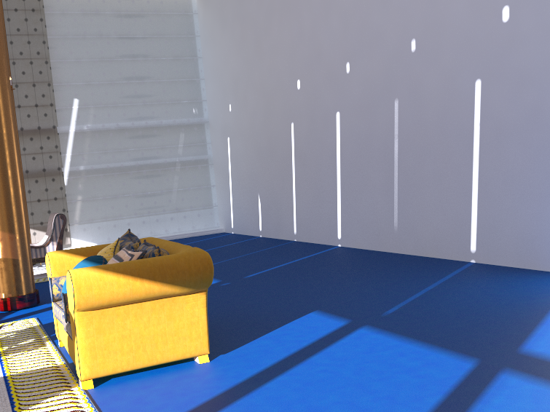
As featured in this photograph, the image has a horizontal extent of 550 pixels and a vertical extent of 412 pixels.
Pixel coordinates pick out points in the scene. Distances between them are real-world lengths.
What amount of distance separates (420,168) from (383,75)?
1.46 metres

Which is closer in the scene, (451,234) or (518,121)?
(518,121)

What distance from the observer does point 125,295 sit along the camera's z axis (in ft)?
14.1

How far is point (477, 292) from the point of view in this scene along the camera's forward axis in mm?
6234

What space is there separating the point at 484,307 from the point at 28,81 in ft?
36.5

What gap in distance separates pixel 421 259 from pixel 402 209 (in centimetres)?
85

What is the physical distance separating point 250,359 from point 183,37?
11.5 meters

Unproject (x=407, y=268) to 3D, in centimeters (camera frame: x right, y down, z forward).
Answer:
(161, 76, 792)

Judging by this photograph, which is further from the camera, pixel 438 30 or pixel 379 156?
pixel 379 156

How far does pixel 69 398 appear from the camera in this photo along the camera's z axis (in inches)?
164

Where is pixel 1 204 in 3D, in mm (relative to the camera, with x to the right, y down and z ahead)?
(-3206, -13, 7457)

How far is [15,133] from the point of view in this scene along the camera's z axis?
25.1 feet

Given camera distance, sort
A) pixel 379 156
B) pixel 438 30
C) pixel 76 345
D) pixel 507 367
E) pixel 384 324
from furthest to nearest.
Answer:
pixel 379 156, pixel 438 30, pixel 384 324, pixel 76 345, pixel 507 367

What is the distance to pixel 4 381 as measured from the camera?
15.4ft

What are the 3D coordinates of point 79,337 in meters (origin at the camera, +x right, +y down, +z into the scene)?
(-1.32, 0.89, 4.32)

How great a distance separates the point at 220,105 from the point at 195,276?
1033cm

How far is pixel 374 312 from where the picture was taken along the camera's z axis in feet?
19.0

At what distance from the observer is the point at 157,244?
213 inches

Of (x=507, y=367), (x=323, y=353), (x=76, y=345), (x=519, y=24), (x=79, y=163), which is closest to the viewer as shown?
(x=507, y=367)

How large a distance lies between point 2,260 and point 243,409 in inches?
191

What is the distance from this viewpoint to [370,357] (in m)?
4.51

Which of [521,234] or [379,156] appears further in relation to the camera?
[379,156]

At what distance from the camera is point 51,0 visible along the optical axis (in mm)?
13556
